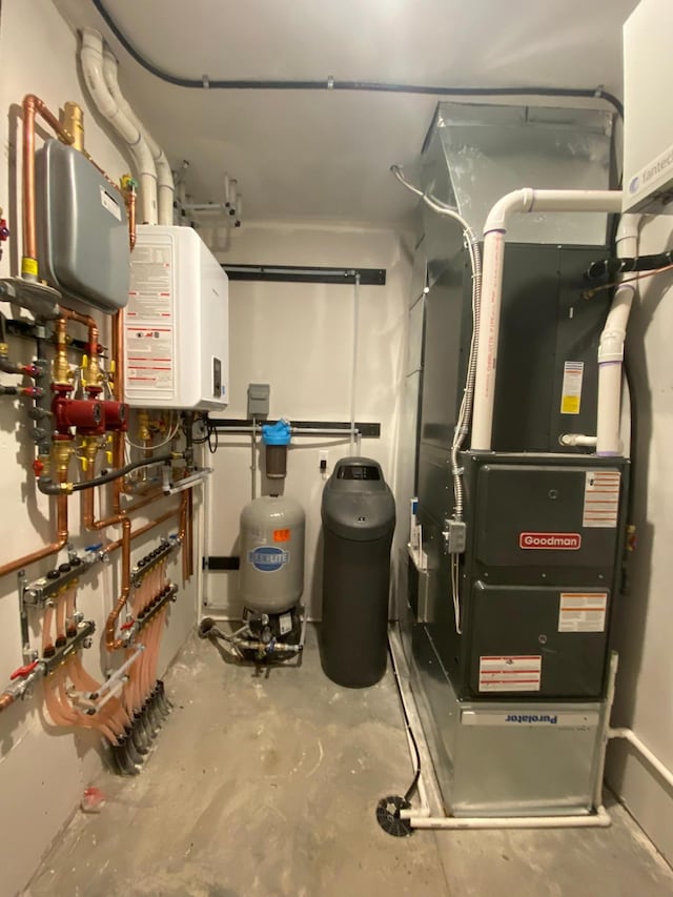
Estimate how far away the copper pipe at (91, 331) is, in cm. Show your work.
Edges: (61, 308), (101, 352)
True size ≈ 19.7 cm
Size in the image = √((101 - 61)² + (352 - 308)²) = 59 px
Focal length ≈ 370 px
Depth = focal length × true size / size in the image = 370 × 19.7 / 59 = 123.5 cm
